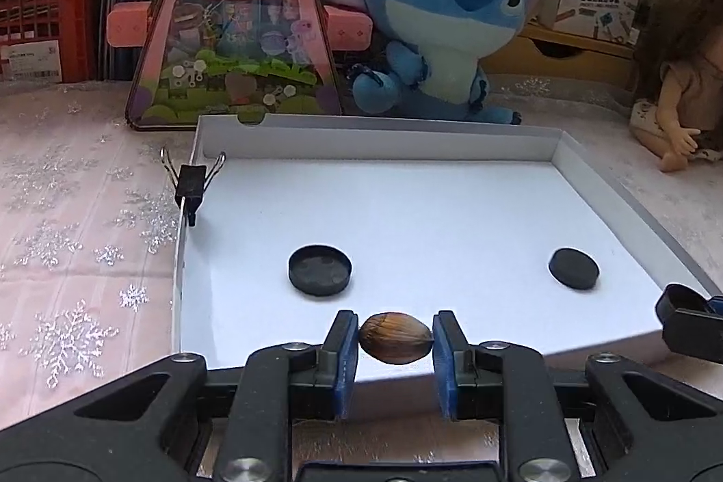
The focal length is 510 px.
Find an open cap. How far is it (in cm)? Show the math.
Position in the image: (321, 271)
Opposite edges: (288, 271), (351, 271)
Size in pixels = 351 - 288 = 63 px
Actual size ≈ 3.4 cm
Distance from the camera = focal length × actual size / size in pixels = 510 × 3.4 / 63 = 27.5 cm
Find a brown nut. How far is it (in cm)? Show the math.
Position in the image: (396, 348)
Opposite edges: (390, 364), (400, 313)
Size in pixels = √((400 - 390)² + (364 - 313)²) = 52 px
Actual size ≈ 1.6 cm
Distance from the camera = focal length × actual size / size in pixels = 510 × 1.6 / 52 = 15.7 cm
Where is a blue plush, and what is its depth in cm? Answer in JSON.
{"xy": [444, 16], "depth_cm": 40.0}
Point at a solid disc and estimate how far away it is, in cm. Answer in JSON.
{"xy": [574, 269], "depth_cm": 30.6}
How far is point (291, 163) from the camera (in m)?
0.36
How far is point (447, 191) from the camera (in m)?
0.37
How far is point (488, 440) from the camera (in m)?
0.20
